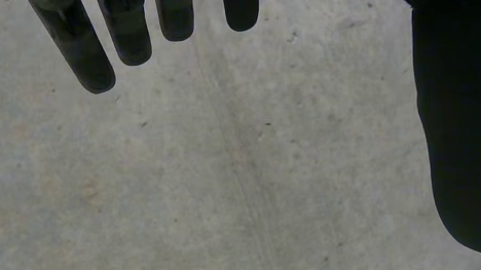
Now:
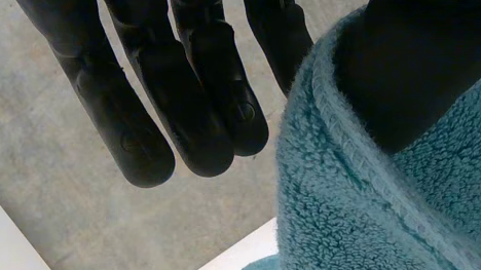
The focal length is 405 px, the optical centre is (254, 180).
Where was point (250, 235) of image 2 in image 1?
out of view
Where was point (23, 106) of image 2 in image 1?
out of view
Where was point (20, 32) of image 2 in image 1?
out of view
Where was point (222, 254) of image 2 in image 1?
out of view
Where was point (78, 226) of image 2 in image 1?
out of view
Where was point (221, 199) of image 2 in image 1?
out of view
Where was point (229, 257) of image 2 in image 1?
out of view
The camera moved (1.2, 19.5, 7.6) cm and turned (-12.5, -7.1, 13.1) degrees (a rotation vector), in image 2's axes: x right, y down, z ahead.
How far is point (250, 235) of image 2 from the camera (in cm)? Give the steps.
Same point in image 1: out of view, so can't triangulate
Depth ≈ 65.3 cm
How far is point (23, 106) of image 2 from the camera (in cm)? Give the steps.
Same point in image 1: out of view, so can't triangulate
Depth ≈ 59.4 cm
